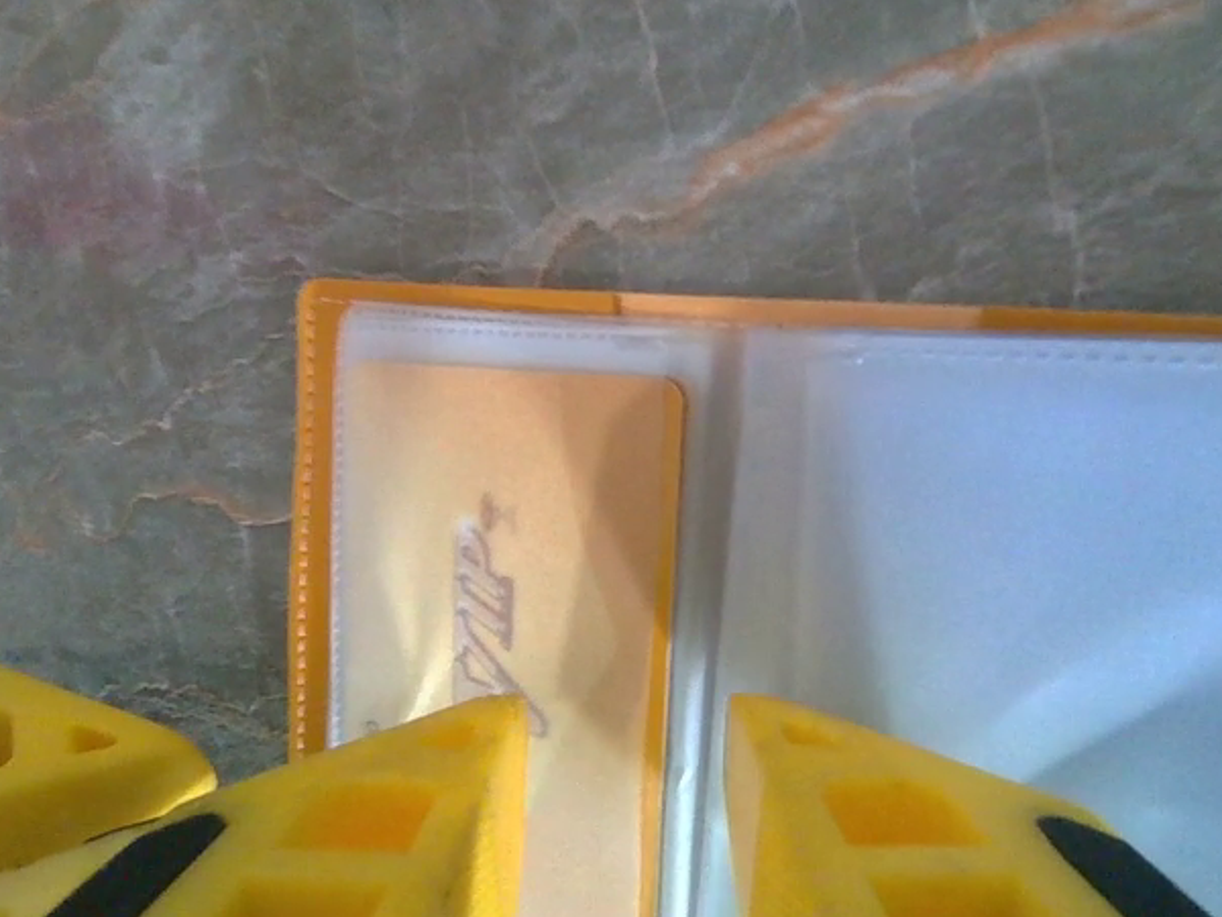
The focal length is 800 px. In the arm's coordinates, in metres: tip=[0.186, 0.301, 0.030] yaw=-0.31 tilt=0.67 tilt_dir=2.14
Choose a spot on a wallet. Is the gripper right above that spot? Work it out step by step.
Wallet: pixel (968, 532)
Going straight down, the gripper lands at: (661, 710)
Error right in the picture: about 0.035 m
Error up in the picture: about 0.026 m
Picture right, in the arm's axes = (cos(yaw), sin(yaw)) = (cos(-0.31), sin(-0.31)) = (0.952, -0.305)
Picture up, in the arm's axes = (-sin(yaw), cos(yaw)) = (0.305, 0.952)
Move = error right * picture right + error up * picture up = 0.035 * (0.952, -0.305) + 0.026 * (0.305, 0.952) = (0.041, 0.014) m
Goal = tip + move = (0.186, 0.301) + (0.041, 0.014) = (0.227, 0.315) m
Length of the move = sqrt(0.041^2 + 0.014^2) = 0.043 m
Lined up (within 0.02 m)? 0.043 >= 0.02, so no
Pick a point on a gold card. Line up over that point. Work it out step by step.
Gold card: pixel (510, 496)
Going straight down, the gripper lands at: (661, 710)
Error right in the picture: about -0.023 m
Error up in the picture: about 0.026 m
Picture right, in the arm's axes = (cos(yaw), sin(yaw)) = (cos(-0.31), sin(-0.31)) = (0.952, -0.305)
Picture up, in the arm's axes = (-sin(yaw), cos(yaw)) = (0.305, 0.952)
Move = error right * picture right + error up * picture up = -0.023 * (0.952, -0.305) + 0.026 * (0.305, 0.952) = (-0.014, 0.032) m
Goal = tip + move = (0.186, 0.301) + (-0.014, 0.032) = (0.172, 0.333) m
Length of the move = sqrt((-0.014)^2 + 0.032^2) = 0.035 m
Lined up before the move (within 0.02 m)? 0.035 >= 0.02, so no
